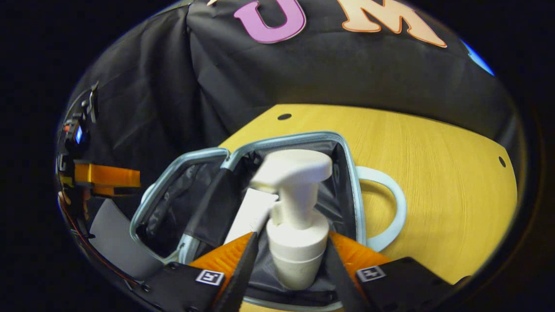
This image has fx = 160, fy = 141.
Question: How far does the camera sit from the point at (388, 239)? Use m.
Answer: 0.137

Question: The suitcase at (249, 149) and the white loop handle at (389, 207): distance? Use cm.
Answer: 30.2

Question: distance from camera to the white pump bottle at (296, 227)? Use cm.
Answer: 9.7

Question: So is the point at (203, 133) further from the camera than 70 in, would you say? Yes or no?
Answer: No.

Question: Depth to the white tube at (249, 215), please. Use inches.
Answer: 9.2

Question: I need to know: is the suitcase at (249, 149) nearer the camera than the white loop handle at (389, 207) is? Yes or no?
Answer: No.

